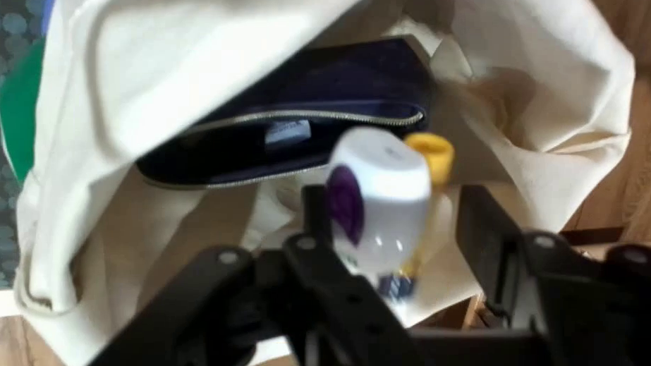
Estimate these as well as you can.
In camera coordinates, the surface at (x=118, y=205) has a depth of 293 mm.
The surface at (x=3, y=232) is at a depth of 396 mm.
The distance between the camera and the white cloth bag seen at (x=187, y=56) comes out to 141 mm.
Along the camera's viewing axis, the surface at (x=461, y=230) is 177 mm out.
The range from the camera to the surface at (x=484, y=130) is 299 mm.
Between the surface at (x=356, y=222) and the surface at (x=142, y=233), the one closer to the camera is the surface at (x=356, y=222).
